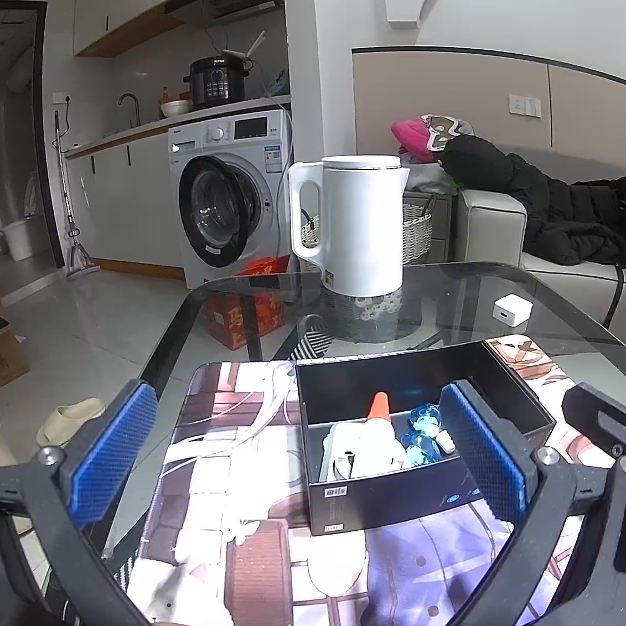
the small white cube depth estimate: 436 millimeters
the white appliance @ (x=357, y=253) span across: 187 millimeters
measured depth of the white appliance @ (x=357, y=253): 544 millimeters
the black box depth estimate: 284 millimeters
